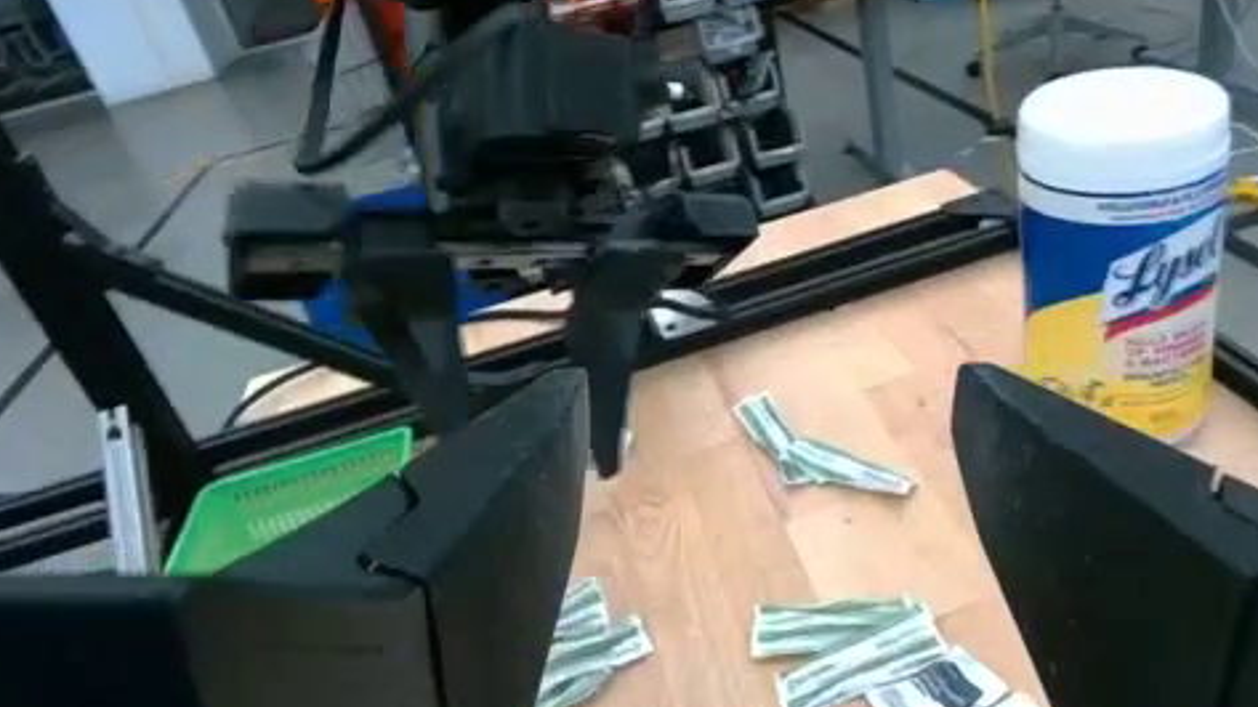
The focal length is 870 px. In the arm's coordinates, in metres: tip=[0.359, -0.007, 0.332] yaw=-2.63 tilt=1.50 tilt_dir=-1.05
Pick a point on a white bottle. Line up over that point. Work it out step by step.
White bottle: at (1126, 248)
Going straight down, the gripper lands: below the picture
Gap right in the picture: about 0.185 m
Gap up in the picture: about 0.321 m
Picture right, in the arm's axes = (cos(yaw), sin(yaw)) = (cos(-2.63), sin(-2.63)) = (-0.872, -0.490)
Picture up, in the arm's axes = (-sin(yaw), cos(yaw)) = (0.490, -0.872)
Move = gap right * picture right + gap up * picture up = 0.185 * (-0.872, -0.490) + 0.321 * (0.490, -0.872) = (-0.004, -0.371) m
Goal = tip + move = (0.359, -0.007) + (-0.004, -0.371) = (0.355, -0.378) m
Distance to move = sqrt((-0.004)^2 + (-0.371)^2) = 0.371 m
Lined up before the move (within 0.02 m)? 0.371 >= 0.02, so no
